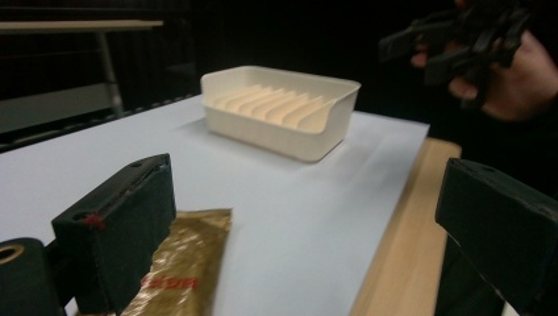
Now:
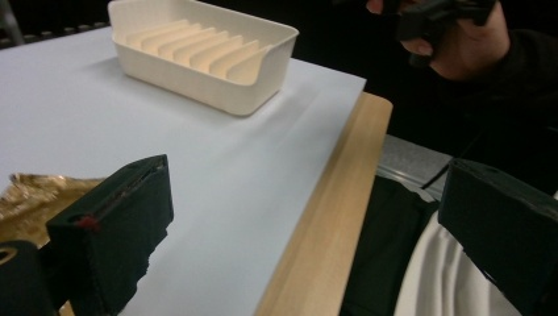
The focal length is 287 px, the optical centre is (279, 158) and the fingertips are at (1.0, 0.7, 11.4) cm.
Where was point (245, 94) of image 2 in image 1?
[314, 141]
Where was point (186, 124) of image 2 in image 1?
[261, 169]
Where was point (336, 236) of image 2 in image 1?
[414, 273]
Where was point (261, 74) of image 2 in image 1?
[328, 123]
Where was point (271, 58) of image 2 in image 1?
[337, 109]
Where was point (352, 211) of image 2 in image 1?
[428, 249]
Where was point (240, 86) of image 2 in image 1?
[309, 134]
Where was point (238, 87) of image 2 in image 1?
[308, 135]
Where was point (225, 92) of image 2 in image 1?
[296, 141]
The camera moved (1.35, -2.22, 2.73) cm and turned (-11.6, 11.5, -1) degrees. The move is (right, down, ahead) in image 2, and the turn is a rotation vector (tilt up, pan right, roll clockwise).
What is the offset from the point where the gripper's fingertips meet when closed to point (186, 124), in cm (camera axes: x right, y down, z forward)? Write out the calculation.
In image 1: (261, 169)
Lens distortion: small, but the point shifts too little to triangulate reliably
Depth by eye ~ 34.5 cm
Right of the camera = (x - centre x) * depth / focal length = (186 - 279) * 34.5 / 287 = -11.2 cm
Down from the camera = (y - centre y) * depth / focal length = (124 - 158) * 34.5 / 287 = -4.1 cm
From the fingertips = (right, down, depth) - fingertips = (-11.2, -4.1, 34.5) - (1.0, 0.7, 11.4) = (-12.2, -4.8, 23.1) cm
Is that point where the fingertips would close? no
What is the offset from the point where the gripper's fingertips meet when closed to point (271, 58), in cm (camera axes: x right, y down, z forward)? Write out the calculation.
In image 1: (337, 109)
Lens distortion: small, but the point shifts too little to triangulate reliably
Depth by eye ~ 34.9 cm
Right of the camera = (x - centre x) * depth / focal length = (271 - 279) * 34.9 / 287 = -1.0 cm
Down from the camera = (y - centre y) * depth / focal length = (58 - 158) * 34.9 / 287 = -12.2 cm
From the fingertips = (right, down, depth) - fingertips = (-1.0, -12.2, 34.9) - (1.0, 0.7, 11.4) = (-2.0, -12.9, 23.5) cm
Is that point where the fingertips would close? no
